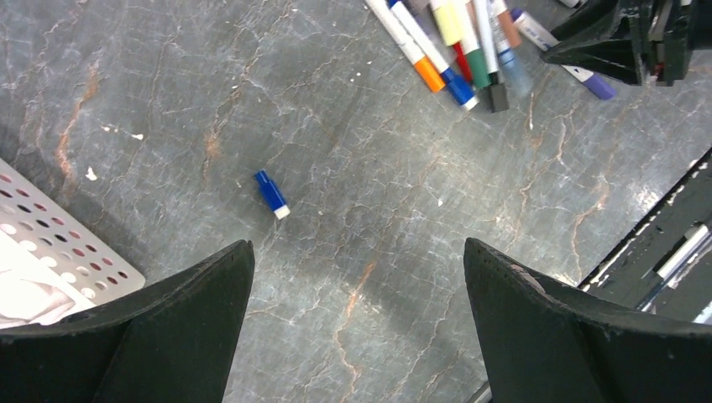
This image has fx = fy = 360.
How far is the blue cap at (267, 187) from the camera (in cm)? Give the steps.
True size ~ 3.4 cm
Endpoints: (258, 172), (280, 208)
Size in pixels = sqrt((280 - 258)**2 + (208 - 172)**2) = 42 px
Distance = focal length * true size / size in pixels = 360 * 3.4 / 42 = 29.1 cm
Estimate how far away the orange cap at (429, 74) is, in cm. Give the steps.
True size ~ 3.0 cm
Endpoints: (419, 60), (440, 89)
Size in pixels = sqrt((440 - 419)**2 + (89 - 60)**2) = 36 px
Distance = focal length * true size / size in pixels = 360 * 3.0 / 36 = 30.0 cm
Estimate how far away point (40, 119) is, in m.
0.28
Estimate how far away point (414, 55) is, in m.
0.30
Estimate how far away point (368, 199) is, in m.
0.32
